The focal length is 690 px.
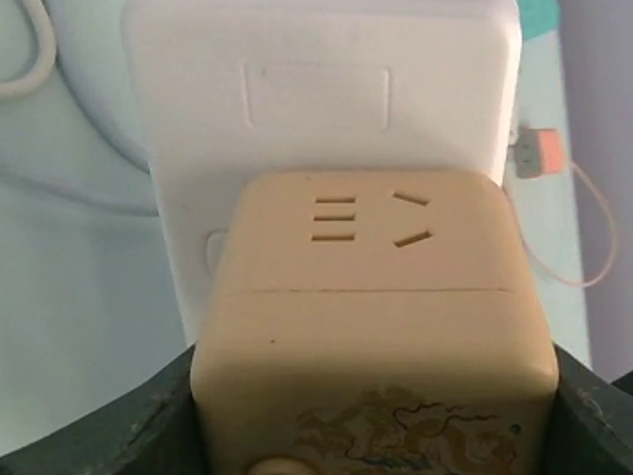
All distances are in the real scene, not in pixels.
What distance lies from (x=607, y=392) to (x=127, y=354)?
23.3 cm

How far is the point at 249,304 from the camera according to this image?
0.367 ft

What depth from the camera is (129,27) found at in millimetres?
141

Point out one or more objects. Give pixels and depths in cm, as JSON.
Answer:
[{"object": "beige cube plug", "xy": [372, 368], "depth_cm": 10.3}]

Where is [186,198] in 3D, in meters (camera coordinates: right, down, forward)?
(-0.028, -0.008, 0.156)

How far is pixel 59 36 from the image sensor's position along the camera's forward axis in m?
0.294

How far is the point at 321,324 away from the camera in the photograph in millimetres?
108

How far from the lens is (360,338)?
0.105 m

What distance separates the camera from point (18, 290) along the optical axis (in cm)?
26.9

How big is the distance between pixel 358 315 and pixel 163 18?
0.072 metres

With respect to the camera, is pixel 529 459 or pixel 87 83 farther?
pixel 87 83

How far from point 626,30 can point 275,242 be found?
0.690 metres

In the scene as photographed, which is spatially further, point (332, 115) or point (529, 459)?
point (332, 115)

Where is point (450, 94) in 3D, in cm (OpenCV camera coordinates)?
(2.7, -2.9, 13.8)

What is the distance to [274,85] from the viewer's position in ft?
0.460

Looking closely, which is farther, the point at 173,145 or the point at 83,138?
the point at 83,138

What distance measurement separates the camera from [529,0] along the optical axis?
57.3 cm
